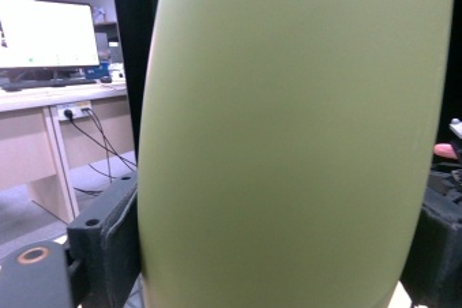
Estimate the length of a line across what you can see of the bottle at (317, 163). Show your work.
True size ≈ 6.3 cm
Edge pixels: (139, 163), (429, 163)
Size in the image = 429 − 139 = 290 px
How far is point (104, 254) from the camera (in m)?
0.067
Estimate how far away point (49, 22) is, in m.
1.615
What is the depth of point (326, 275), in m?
0.061
